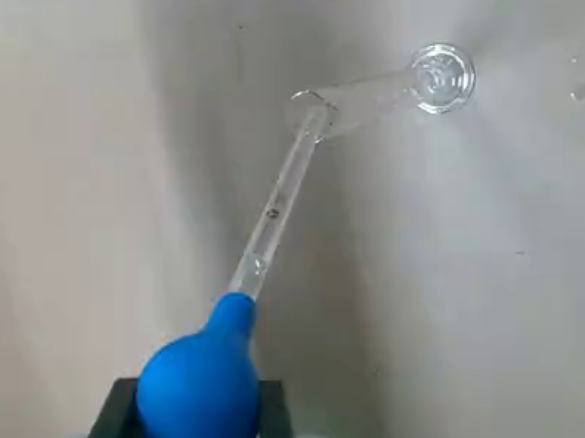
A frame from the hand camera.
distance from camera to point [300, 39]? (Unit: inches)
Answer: 22.4 in
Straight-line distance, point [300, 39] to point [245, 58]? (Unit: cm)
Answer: 7.0 cm
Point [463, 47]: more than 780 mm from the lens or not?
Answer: no
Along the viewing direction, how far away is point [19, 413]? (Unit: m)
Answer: 1.117 m
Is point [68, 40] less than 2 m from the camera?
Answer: yes
